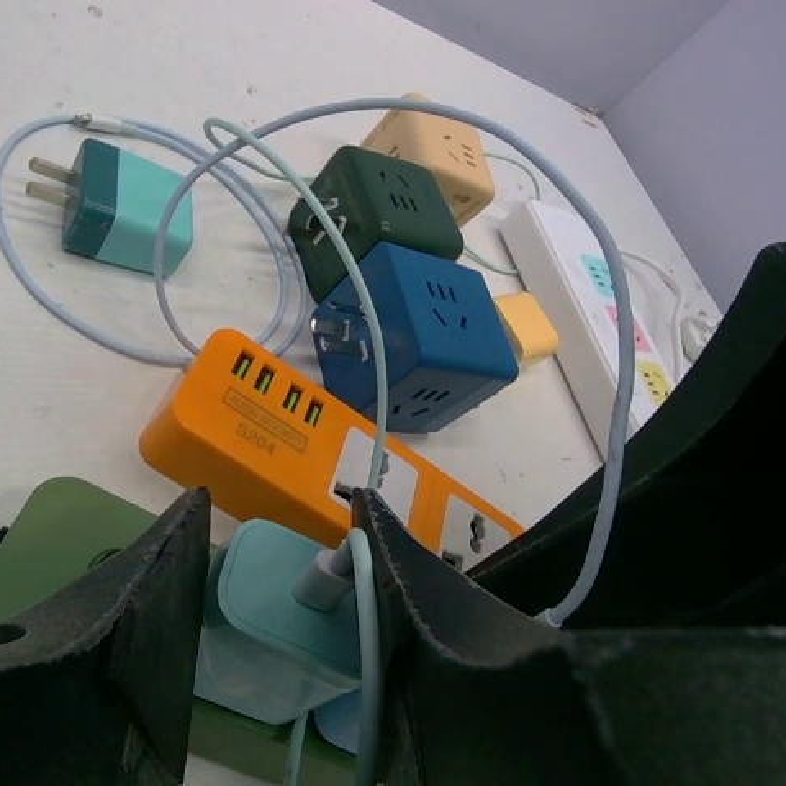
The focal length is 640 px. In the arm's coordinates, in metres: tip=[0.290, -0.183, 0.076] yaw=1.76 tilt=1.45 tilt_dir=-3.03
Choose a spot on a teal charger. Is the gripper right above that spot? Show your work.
Teal charger: pixel (274, 659)
Going straight down, the gripper lands at: (170, 588)
Offset right in the picture ≈ -0.002 m
Offset up in the picture ≈ -0.034 m
Picture right, in the arm's axes = (cos(yaw), sin(yaw)) = (cos(1.76), sin(1.76)) = (-0.188, 0.982)
Picture up, in the arm's axes = (-sin(yaw), cos(yaw)) = (-0.982, -0.188)
Move = offset right × picture right + offset up × picture up = -0.002 × (-0.188, 0.982) + (-0.034) × (-0.982, -0.188) = (0.034, 0.004) m
Target = tip + move = (0.290, -0.183) + (0.034, 0.004) = (0.324, -0.179) m
Length of the move = √(0.034² + 0.004²) = 0.034 m
Lined up (within 0.02 m)? 0.034 ≥ 0.02, so no
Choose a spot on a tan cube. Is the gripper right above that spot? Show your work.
Tan cube: pixel (442, 146)
Going straight down, the gripper lands at: (170, 588)
Offset right in the picture ≈ 0.101 m
Offset up in the picture ≈ 0.235 m
Picture right, in the arm's axes = (cos(yaw), sin(yaw)) = (cos(1.76), sin(1.76)) = (-0.188, 0.982)
Picture up, in the arm's axes = (-sin(yaw), cos(yaw)) = (-0.982, -0.188)
Move = offset right × picture right + offset up × picture up = 0.101 × (-0.188, 0.982) + 0.235 × (-0.982, -0.188) = (-0.250, 0.055) m
Target = tip + move = (0.290, -0.183) + (-0.250, 0.055) = (0.040, -0.128) m
Length of the move = √((-0.250)² + 0.055²) = 0.256 m
Lined up (within 0.02 m)? 0.256 ≥ 0.02, so no
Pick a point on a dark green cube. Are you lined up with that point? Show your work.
Dark green cube: pixel (380, 197)
Going straight down, the gripper lands at: (170, 588)
Offset right in the picture ≈ 0.055 m
Offset up in the picture ≈ 0.166 m
Picture right, in the arm's axes = (cos(yaw), sin(yaw)) = (cos(1.76), sin(1.76)) = (-0.188, 0.982)
Picture up, in the arm's axes = (-sin(yaw), cos(yaw)) = (-0.982, -0.188)
Move = offset right × picture right + offset up × picture up = 0.055 × (-0.188, 0.982) + 0.166 × (-0.982, -0.188) = (-0.173, 0.023) m
Target = tip + move = (0.290, -0.183) + (-0.173, 0.023) = (0.117, -0.160) m
Length of the move = √((-0.173)² + 0.023²) = 0.175 m
Lined up (within 0.02 m)? 0.175 ≥ 0.02, so no
